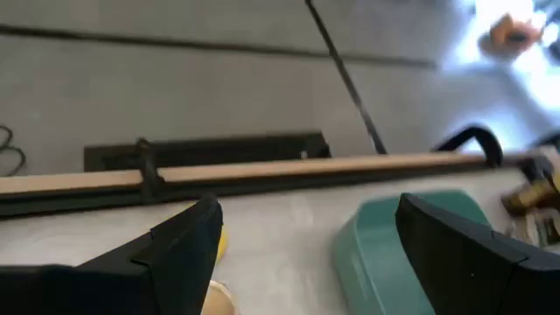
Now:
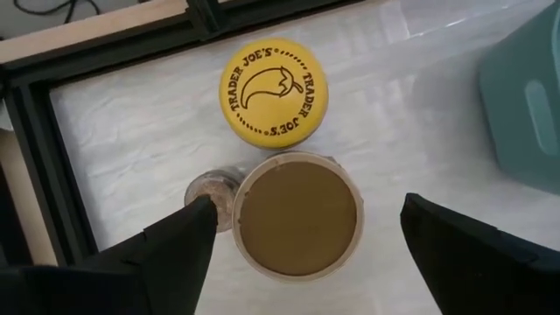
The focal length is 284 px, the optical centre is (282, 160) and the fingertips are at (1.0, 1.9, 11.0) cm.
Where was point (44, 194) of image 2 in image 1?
out of view
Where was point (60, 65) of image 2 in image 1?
[16, 204]
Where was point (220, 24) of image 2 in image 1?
[161, 194]
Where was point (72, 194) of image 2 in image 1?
out of view
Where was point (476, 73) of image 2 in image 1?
[332, 245]
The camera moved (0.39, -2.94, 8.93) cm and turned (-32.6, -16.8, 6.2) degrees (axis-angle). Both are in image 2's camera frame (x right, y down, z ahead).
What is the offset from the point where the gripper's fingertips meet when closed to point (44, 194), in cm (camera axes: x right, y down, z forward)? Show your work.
Same point in image 1: out of view, so can't triangulate
Depth by eye ≈ 21.3 cm
Right of the camera ≈ -18.1 cm
Down from the camera ≈ 2.6 cm
Offset = (right, down, depth) - fingertips = (-18.1, 2.6, 21.3) - (1.0, 1.9, 11.0) = (-19.1, 0.7, 10.3) cm
If I closed now, would that point be between the fingertips? no
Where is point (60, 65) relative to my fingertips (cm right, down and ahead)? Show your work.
Same point in image 1: (16, 204)
Lens distortion: small
Without the rotation = (16, 204) rotated by (32.6, 16.8, -6.2) degrees = (131, 63)
Shift in x = 131 - 60 = 71 px
Pixels from centre = 131 - 282 = -151 px
Depth = (focal length * move right - pixels from centre * move ahead) / shift = (284 * 0.39 - (-151) * 8.93) / 71 = (110.76 - (-1348.43)) / 71 = 1459.19 / 71 = 20.6 cm
Right of the camera ≈ -16.3 cm
Down from the camera ≈ -7.0 cm
Offset = (right, down, depth) - fingertips = (-16.3, -7.0, 20.6) - (1.0, 1.9, 11.0) = (-17.3, -8.9, 9.6) cm
If I closed now, would that point be between the fingertips? no
